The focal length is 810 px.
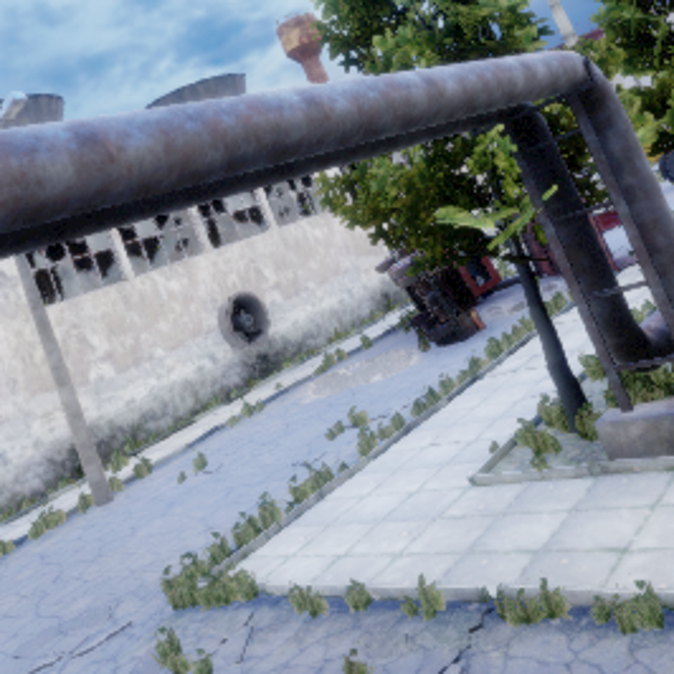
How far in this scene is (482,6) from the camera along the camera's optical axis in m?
12.0

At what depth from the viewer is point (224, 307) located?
1218 inches

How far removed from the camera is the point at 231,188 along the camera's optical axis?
6965 millimetres

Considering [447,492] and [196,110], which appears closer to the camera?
[196,110]

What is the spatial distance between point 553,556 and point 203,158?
679 centimetres

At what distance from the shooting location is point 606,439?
11.9m

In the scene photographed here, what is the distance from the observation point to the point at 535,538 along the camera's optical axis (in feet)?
35.1

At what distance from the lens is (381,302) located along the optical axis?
3892 centimetres

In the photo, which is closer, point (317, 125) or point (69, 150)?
point (69, 150)

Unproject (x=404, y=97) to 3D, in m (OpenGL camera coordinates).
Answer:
(0.59, 2.17, -7.17)

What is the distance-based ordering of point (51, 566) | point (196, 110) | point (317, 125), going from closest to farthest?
point (196, 110), point (317, 125), point (51, 566)

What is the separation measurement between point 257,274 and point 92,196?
28.7m

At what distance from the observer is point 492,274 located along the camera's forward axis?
1215 inches

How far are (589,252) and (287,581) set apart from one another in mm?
6165

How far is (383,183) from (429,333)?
40.6 feet

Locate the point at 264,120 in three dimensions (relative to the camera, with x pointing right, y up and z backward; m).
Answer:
(-0.53, 1.58, -5.69)

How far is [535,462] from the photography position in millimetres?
13182

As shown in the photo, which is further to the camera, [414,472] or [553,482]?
[414,472]

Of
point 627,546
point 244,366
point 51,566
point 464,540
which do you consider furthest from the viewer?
point 244,366

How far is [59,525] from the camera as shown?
20393 mm

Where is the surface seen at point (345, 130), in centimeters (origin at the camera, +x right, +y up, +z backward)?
(6, 171, -652)

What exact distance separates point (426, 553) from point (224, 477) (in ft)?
28.5

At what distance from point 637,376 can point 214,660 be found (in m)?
8.67
